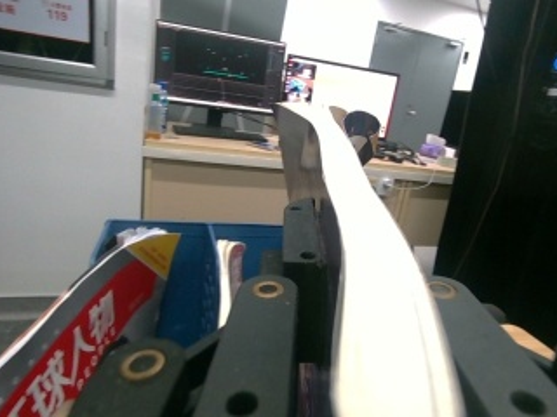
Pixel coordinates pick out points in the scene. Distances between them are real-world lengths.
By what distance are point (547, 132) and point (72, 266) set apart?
1.97 m

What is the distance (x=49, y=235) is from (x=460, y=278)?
5.604ft

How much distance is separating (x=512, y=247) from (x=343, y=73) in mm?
1155

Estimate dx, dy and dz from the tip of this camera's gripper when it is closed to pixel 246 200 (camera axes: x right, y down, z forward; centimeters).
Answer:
(-15.0, -4.1, 151.3)

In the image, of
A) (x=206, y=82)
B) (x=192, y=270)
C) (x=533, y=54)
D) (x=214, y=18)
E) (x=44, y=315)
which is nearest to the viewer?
(x=44, y=315)

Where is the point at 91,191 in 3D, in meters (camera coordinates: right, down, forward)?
(-0.705, -0.062, 1.450)

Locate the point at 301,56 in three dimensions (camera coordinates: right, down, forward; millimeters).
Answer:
(118, -758, 1873)

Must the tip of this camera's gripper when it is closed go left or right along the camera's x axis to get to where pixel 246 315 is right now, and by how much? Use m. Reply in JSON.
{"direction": "left", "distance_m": 0.020}

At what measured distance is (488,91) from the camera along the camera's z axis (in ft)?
4.65

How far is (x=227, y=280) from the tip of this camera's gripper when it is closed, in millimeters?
180

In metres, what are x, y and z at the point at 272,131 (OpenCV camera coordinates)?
(-0.032, -0.422, 2.065)

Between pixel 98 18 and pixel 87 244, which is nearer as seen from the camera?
pixel 98 18

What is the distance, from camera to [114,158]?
1.43 meters

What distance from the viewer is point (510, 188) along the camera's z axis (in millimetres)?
1531

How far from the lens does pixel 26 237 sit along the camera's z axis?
4.755 ft

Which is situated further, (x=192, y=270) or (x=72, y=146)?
(x=72, y=146)

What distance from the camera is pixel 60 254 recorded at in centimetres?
150.3

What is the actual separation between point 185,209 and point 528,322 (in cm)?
158.5

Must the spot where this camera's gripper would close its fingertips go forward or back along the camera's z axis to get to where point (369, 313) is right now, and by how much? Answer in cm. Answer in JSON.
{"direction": "back", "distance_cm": 5.6}

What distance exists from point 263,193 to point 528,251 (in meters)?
1.19

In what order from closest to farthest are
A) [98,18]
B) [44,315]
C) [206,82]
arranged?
[44,315] → [98,18] → [206,82]

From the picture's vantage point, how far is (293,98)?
1.92 meters

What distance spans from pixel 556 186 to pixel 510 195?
0.18 meters

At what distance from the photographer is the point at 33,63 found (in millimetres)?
1268

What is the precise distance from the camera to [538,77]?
1.40 metres

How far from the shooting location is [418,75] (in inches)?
207.67

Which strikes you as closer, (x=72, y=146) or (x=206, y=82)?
(x=72, y=146)
